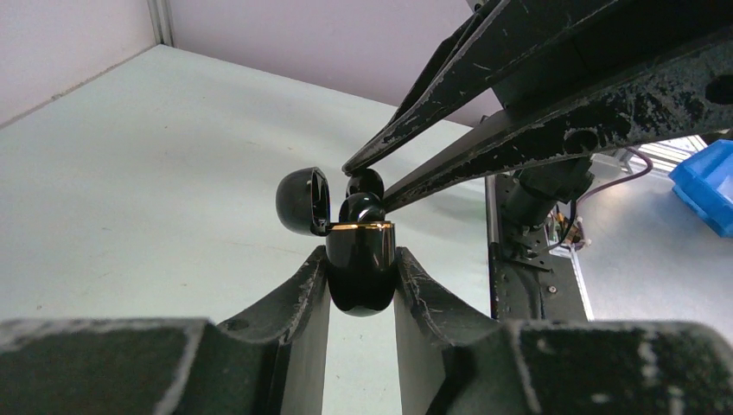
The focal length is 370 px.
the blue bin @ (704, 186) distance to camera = 65.9 centimeters
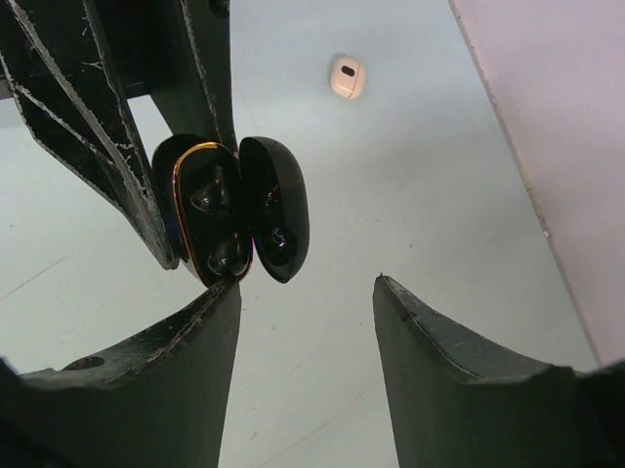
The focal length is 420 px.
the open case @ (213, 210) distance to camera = 12.9 centimeters
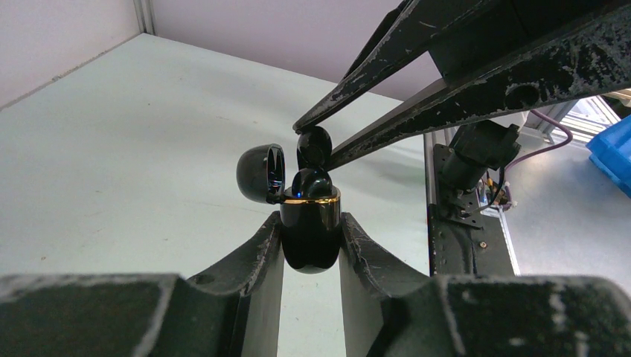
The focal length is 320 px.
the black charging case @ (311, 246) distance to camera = 11.1 centimeters
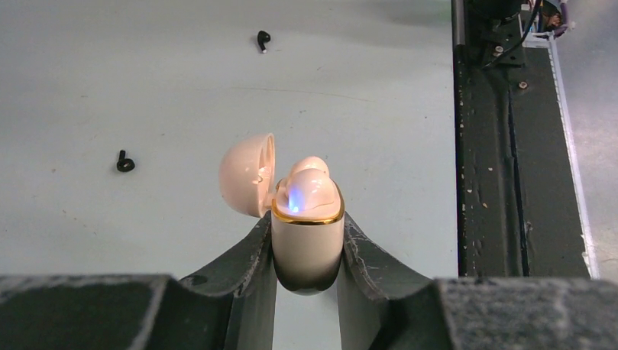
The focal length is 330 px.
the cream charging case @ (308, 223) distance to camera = 9.2 centimeters
